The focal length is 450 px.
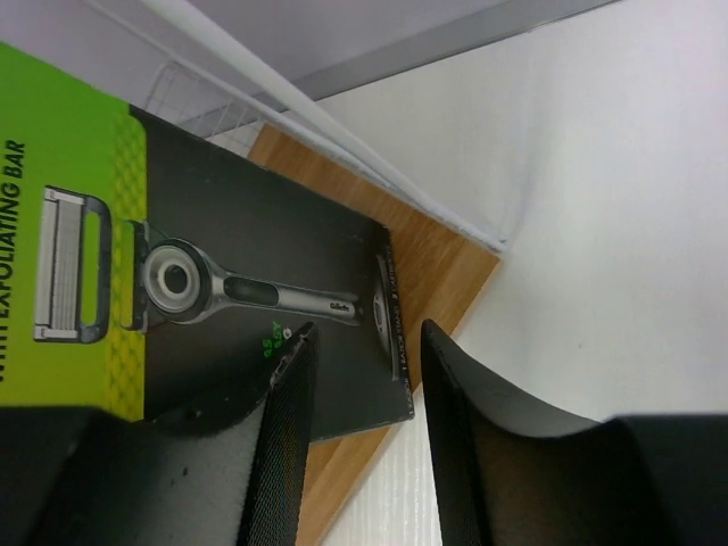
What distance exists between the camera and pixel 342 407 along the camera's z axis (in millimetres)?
156

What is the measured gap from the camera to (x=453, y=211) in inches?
8.93

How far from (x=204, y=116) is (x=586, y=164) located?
28.8 cm

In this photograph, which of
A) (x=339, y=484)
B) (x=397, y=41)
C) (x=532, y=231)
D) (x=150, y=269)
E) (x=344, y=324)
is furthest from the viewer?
(x=397, y=41)

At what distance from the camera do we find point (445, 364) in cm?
10.1

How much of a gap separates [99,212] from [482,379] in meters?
0.090

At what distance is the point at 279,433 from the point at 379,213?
0.168 metres

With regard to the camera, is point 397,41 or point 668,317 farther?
point 397,41

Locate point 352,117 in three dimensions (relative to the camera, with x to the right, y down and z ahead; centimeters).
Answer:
(-1.1, -9.6, 27.2)

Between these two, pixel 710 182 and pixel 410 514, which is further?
pixel 410 514

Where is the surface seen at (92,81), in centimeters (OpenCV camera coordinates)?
(-19.5, -13.6, 30.9)

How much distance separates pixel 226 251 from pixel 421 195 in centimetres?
13.3

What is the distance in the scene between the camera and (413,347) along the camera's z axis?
0.705 feet

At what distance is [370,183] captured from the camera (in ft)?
0.806

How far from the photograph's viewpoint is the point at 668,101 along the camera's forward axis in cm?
18.3

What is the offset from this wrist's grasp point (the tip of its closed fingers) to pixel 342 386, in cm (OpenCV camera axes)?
(-0.8, 2.1, 1.0)

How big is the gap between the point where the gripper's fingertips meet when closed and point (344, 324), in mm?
23

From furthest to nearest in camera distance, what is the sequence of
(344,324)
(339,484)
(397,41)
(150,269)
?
(397,41), (339,484), (344,324), (150,269)

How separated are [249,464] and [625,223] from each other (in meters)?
0.180

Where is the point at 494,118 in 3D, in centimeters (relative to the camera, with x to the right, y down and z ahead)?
(6.2, -7.8, 22.3)

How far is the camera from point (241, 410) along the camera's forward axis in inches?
3.05

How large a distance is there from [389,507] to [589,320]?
0.436 ft

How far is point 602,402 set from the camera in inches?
7.08

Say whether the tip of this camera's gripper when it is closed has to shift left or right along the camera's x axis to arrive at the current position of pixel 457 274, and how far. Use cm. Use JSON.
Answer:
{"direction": "right", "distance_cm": 4.3}

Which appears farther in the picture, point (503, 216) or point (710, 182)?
point (503, 216)

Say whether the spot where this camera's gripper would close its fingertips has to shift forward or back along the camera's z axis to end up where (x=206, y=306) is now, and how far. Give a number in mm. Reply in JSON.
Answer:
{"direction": "back", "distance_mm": 33}

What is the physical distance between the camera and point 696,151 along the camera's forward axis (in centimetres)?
17.5
